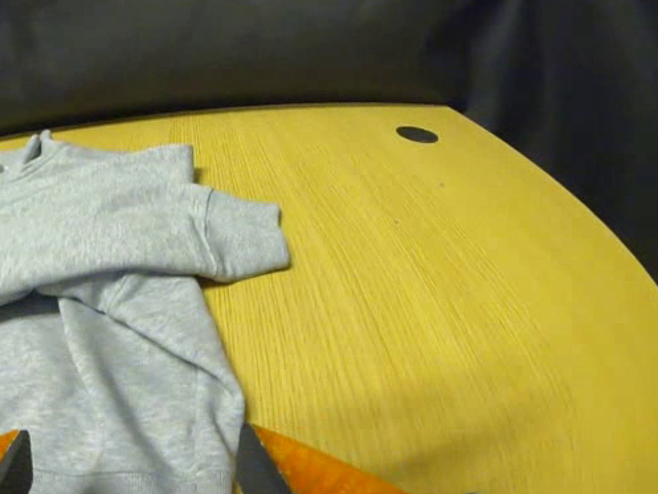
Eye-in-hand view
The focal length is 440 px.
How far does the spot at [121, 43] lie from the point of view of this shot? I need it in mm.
It's 464 millimetres away.
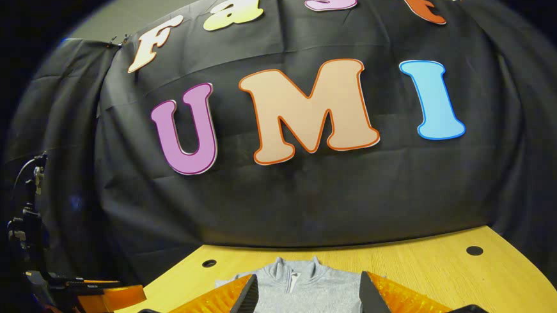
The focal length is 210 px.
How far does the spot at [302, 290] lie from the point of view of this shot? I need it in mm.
It's 368 millimetres away.
